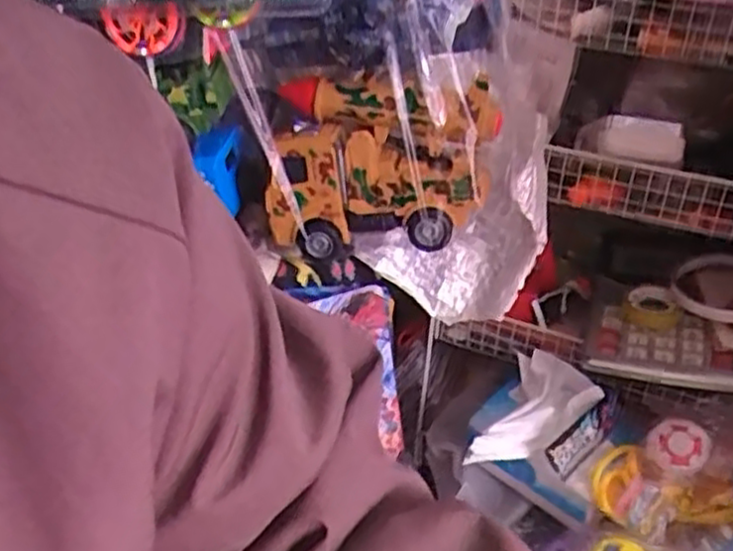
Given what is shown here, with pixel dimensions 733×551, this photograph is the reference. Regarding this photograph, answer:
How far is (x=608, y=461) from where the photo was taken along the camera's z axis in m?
0.57

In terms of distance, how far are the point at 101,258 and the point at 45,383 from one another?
0.112ft

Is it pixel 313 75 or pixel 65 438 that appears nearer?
pixel 65 438

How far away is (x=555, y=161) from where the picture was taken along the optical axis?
561 mm

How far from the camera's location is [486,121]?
47.5 cm

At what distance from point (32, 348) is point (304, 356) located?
132 millimetres

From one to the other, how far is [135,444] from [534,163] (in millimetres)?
390

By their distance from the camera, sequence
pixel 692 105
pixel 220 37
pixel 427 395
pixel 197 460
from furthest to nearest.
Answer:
pixel 427 395, pixel 692 105, pixel 220 37, pixel 197 460

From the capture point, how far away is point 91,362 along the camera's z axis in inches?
7.49

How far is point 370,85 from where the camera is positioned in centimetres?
47.4

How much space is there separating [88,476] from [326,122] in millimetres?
340

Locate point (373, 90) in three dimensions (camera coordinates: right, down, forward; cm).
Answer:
(0.5, -11.6, 47.6)

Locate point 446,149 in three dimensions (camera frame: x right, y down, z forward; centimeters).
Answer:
(5.1, -8.1, 48.6)

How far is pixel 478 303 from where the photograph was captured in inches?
22.29

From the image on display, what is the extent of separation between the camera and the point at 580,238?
688 mm

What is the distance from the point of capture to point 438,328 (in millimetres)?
673

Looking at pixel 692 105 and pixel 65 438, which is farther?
pixel 692 105

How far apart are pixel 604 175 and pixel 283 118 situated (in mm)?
242

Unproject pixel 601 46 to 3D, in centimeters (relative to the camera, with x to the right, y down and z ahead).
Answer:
(16.1, -15.7, 51.8)

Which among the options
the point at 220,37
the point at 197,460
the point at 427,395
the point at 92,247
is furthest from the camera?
the point at 427,395

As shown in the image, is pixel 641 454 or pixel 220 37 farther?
pixel 641 454

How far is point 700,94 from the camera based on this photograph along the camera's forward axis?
0.52 meters

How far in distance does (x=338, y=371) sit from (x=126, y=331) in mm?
120
